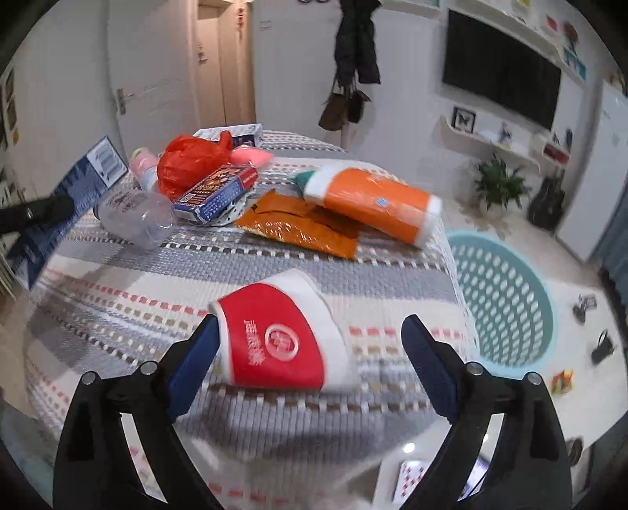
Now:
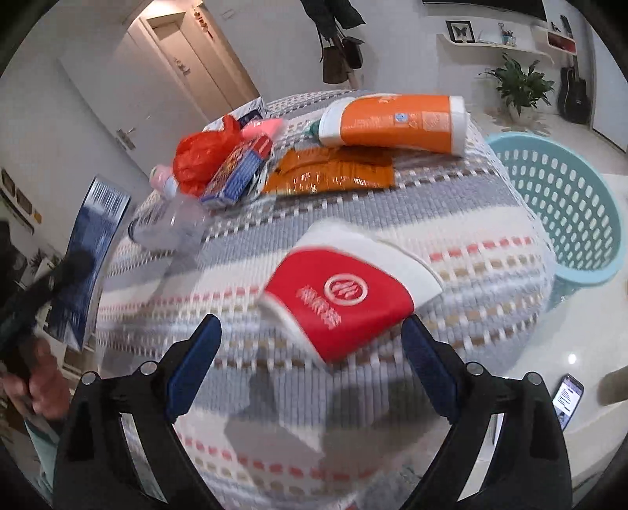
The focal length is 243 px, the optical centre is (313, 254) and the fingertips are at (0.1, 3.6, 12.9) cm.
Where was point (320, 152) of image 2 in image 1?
[298, 204]
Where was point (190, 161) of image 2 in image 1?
[177, 164]
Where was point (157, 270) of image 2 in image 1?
[104, 253]
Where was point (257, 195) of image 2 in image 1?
[228, 222]
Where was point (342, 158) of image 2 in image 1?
[315, 218]
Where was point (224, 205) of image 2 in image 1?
[195, 220]
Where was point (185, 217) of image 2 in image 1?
[154, 216]
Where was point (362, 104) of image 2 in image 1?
[351, 176]
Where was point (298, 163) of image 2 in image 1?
[275, 207]
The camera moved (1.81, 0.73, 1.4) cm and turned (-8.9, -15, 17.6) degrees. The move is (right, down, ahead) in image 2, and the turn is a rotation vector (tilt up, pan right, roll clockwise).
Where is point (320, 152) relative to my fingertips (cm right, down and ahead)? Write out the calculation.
Match in image 1: (298, 204)
Lens distortion: too large to triangulate
Depth ≈ 20.9 cm
Right of the camera ≈ 0.7 cm
Down from the camera ≈ -9.5 cm
From the fingertips = (right, down, depth) - fingertips = (0.7, -9.5, 20.9) - (0.1, 3.6, 12.9) = (0.6, -13.1, 8.0) cm
Between the fingers? no
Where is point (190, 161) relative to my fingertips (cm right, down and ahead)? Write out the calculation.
Match in image 1: (177, 164)
Lens distortion: too large to triangulate
Depth ≈ 22.6 cm
Right of the camera ≈ -13.5 cm
Down from the camera ≈ -10.2 cm
From the fingertips = (right, down, depth) - fingertips = (-13.5, -10.2, 22.6) - (0.1, 3.6, 12.9) = (-13.6, -13.8, 9.7) cm
Between the fingers? no
